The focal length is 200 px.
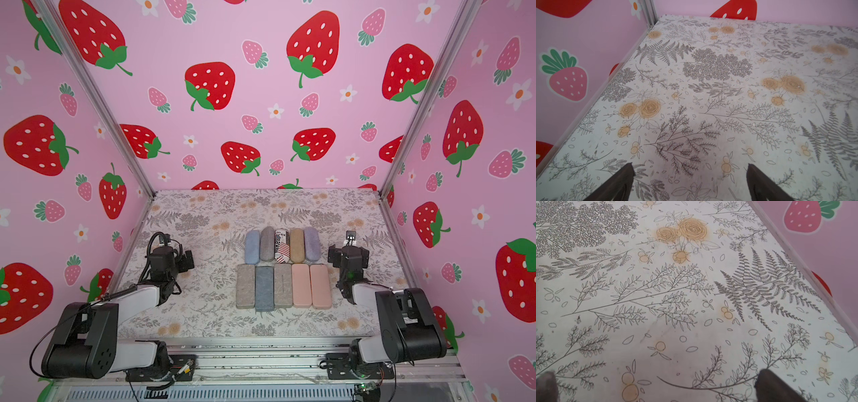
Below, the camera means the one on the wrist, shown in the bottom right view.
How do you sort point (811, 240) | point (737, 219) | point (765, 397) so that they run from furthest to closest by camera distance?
1. point (811, 240)
2. point (737, 219)
3. point (765, 397)

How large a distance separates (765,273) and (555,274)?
0.250m

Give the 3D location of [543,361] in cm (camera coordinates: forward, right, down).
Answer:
(14.4, -12.0, 4.4)

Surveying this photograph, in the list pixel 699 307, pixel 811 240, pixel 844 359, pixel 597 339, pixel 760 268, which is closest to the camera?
pixel 597 339

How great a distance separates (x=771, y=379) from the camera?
0.098 m

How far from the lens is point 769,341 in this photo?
233 mm

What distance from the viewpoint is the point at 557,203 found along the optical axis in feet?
0.713

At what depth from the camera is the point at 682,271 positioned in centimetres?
23.6

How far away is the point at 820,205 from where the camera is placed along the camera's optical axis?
1.117 ft

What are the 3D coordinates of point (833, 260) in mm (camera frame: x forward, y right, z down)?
(334, 192, -59)

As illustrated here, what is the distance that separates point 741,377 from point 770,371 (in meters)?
0.107

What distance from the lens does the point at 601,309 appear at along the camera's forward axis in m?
0.181

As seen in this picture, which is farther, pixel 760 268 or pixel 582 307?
pixel 760 268

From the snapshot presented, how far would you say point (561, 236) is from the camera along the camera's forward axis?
7.81 inches

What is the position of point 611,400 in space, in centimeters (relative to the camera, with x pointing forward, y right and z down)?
(15.4, -6.5, 6.9)

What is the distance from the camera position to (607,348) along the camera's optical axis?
0.168 meters

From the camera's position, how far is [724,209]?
1.067 ft

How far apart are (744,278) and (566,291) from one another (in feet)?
0.669

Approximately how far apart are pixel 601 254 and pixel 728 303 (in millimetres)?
151

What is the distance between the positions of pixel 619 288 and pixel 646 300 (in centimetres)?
3.0

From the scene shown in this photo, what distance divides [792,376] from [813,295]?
0.361 ft

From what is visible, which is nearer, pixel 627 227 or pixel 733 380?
pixel 733 380

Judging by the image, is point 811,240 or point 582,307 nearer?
point 582,307
